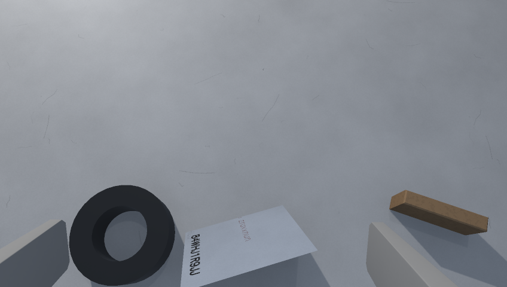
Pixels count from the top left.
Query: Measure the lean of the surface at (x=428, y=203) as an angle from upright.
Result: 90 degrees.
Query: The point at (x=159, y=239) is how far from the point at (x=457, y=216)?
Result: 0.179 m.
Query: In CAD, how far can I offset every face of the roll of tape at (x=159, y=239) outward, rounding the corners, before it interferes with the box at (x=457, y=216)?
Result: 0.143 m.
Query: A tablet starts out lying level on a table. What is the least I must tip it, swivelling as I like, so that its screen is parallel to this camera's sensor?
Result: 21 degrees.
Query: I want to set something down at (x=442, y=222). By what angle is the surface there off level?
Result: 90 degrees.
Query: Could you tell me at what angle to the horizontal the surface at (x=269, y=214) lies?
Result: 61 degrees.
